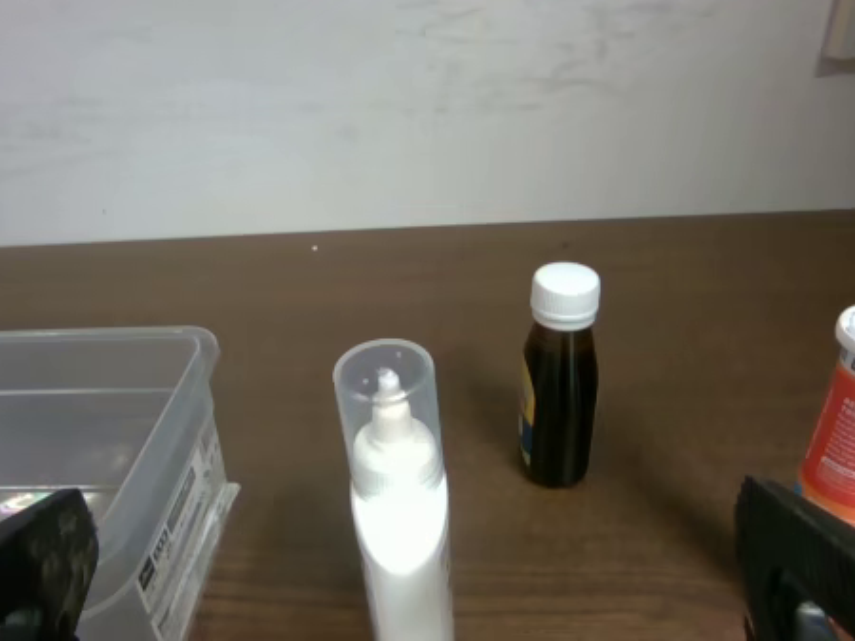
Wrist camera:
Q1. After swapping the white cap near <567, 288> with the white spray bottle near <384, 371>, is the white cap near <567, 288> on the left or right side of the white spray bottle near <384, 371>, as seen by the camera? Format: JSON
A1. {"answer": "left"}

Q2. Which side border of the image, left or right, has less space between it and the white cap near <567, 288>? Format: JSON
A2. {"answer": "right"}

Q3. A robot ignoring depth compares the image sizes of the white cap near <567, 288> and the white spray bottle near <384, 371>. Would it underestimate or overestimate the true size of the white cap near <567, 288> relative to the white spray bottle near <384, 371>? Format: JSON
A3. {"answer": "underestimate"}

